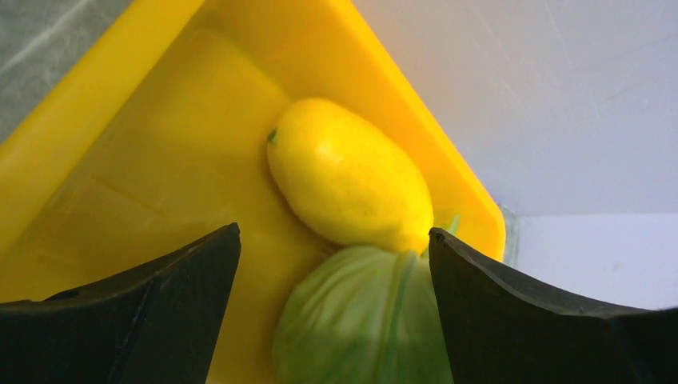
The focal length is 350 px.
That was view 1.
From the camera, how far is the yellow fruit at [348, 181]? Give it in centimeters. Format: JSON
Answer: {"answer_cm": 16.5}
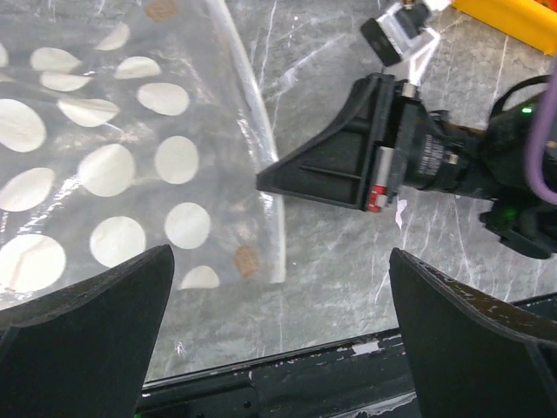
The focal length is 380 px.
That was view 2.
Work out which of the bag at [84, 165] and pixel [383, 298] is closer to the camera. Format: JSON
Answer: {"answer": "bag at [84, 165]"}
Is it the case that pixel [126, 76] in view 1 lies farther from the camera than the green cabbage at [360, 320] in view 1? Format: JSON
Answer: {"answer": false}
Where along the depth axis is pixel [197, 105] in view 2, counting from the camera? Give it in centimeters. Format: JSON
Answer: {"answer_cm": 33.5}
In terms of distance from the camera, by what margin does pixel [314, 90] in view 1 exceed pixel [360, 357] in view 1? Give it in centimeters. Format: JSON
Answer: {"answer_cm": 3.8}
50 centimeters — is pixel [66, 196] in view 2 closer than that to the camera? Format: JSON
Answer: {"answer": true}
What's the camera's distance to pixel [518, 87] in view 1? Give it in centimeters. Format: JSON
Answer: {"answer_cm": 19.4}
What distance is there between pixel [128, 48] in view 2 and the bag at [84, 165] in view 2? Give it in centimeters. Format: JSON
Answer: {"answer_cm": 10.6}
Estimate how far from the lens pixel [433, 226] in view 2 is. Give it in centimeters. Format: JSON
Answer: {"answer_cm": 41.0}
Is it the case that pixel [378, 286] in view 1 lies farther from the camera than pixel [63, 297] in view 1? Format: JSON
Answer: {"answer": true}
